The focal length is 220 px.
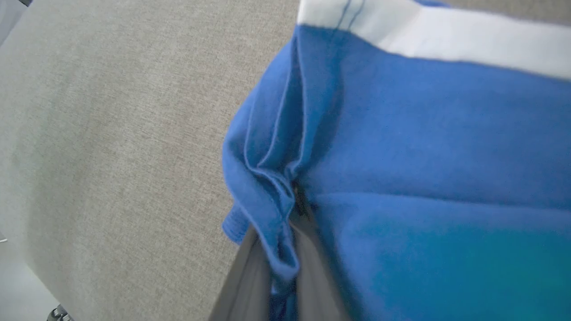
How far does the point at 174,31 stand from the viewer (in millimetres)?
170

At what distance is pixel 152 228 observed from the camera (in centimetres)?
13.5

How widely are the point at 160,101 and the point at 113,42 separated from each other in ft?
0.31

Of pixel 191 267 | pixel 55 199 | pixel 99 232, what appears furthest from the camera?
pixel 55 199

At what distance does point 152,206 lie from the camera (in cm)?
13.8

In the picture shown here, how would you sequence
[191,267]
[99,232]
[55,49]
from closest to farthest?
1. [191,267]
2. [99,232]
3. [55,49]

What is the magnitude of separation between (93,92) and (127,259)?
13.8 centimetres

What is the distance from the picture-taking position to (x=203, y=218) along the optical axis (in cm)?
12.6

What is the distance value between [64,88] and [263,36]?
7.52 inches

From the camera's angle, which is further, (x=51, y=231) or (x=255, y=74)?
(x=51, y=231)

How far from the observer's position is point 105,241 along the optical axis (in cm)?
14.5

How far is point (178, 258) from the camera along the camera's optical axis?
4.98 inches

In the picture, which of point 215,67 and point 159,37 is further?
point 159,37

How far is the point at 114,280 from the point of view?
5.42 inches

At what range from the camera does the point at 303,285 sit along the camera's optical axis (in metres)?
0.06

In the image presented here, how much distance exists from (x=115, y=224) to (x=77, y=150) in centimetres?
7.5

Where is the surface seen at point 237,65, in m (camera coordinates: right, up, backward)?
(-0.030, 0.062, -0.144)

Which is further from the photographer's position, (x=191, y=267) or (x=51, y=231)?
(x=51, y=231)

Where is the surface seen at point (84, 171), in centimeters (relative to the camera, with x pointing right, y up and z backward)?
(-15.0, -0.9, -16.3)

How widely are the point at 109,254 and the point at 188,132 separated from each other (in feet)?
0.32

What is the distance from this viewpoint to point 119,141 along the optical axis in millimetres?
157

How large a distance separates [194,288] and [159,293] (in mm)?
25

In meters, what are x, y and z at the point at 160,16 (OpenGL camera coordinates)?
(-0.103, 0.121, -0.182)
